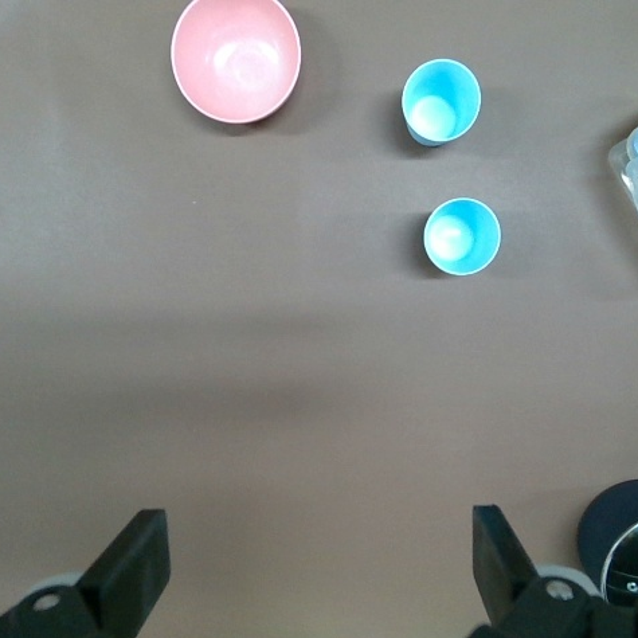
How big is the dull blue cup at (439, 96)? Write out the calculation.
True size ≈ 8.4 cm
Edges: (428, 63), (454, 139)
Size in pixels = √((454 − 428)² + (139 − 63)²) = 80 px
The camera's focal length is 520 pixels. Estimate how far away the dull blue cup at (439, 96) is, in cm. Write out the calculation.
Depth = focal length × true size ÷ size in pixels = 520 × 8.4 ÷ 80 = 54.6 cm
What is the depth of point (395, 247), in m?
0.609
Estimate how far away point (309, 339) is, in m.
0.628
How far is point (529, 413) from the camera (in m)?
0.630
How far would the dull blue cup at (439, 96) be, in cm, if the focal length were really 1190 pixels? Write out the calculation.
Depth = focal length × true size ÷ size in pixels = 1190 × 8.4 ÷ 80 = 125.0 cm
